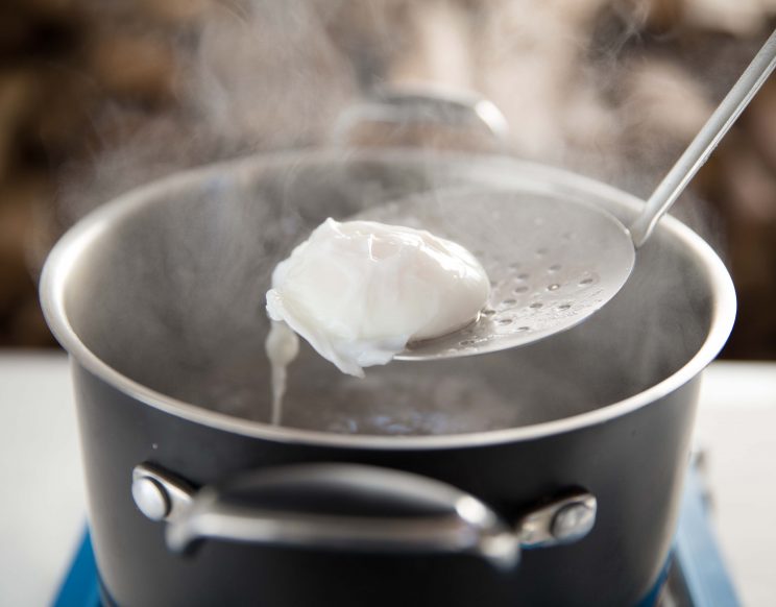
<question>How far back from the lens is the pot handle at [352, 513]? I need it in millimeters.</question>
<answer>357 millimeters</answer>
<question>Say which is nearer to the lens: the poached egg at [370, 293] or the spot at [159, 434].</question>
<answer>the spot at [159, 434]</answer>
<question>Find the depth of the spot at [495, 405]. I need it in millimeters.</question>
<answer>587 millimeters</answer>
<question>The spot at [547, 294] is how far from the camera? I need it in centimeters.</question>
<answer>48.9 centimeters</answer>
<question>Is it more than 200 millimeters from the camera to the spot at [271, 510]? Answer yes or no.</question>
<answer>yes</answer>
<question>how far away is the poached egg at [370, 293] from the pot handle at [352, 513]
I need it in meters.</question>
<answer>0.130 meters</answer>
